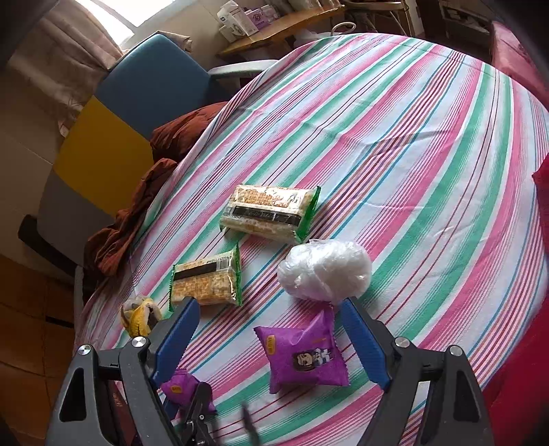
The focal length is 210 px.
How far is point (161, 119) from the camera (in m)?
0.665
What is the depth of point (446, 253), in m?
0.116
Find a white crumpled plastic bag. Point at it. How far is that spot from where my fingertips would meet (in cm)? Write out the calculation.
Where the fingertips would meet: pixel (271, 297), depth ~ 12.9 cm
White crumpled plastic bag: pixel (324, 271), depth ~ 13.1 cm
Forward = object depth - fingertip depth = 13.1 - 12.9 = 0.2 cm
Right of the fingertips ~ 3.4 cm
Down from the fingertips ~ -1.6 cm
Total distance = sqrt(forward**2 + right**2 + down**2) = sqrt(0.2**2 + 3.4**2 + (-1.6)**2) = 3.8 cm
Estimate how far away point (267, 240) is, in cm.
20.6
